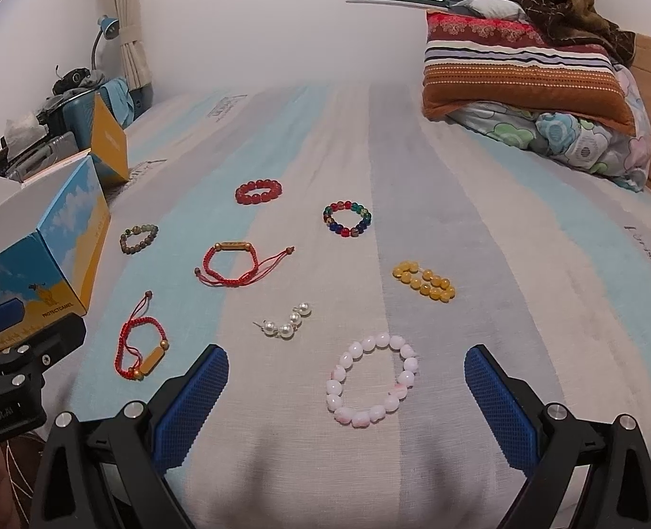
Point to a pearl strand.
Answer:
(288,323)

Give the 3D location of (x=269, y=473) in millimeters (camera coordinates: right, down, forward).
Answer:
(-39, 132, 150)

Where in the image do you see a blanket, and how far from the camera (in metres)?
[533, 76], 0.507 metres

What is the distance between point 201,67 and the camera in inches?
40.65

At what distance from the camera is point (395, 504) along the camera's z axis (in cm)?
13.1

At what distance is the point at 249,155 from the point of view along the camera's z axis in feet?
1.839

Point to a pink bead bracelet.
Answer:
(371,379)

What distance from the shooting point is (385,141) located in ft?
2.019

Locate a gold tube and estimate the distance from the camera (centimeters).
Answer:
(151,361), 20.8 centimeters

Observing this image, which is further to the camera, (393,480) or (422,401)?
(422,401)

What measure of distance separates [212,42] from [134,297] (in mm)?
1267

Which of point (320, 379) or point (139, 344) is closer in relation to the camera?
point (320, 379)

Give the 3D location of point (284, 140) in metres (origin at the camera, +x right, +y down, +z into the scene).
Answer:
(-0.097, -0.280, 0.624)

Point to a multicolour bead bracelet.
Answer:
[348,219]

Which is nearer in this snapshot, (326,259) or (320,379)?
(320,379)

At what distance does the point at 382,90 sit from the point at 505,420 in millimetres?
1159

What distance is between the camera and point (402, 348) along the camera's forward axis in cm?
21.3

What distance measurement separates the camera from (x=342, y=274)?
0.920 ft

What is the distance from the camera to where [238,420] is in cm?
17.8

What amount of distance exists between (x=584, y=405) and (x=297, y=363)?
24.5 cm

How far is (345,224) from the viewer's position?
34.4cm

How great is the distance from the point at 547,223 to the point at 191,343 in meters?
0.481
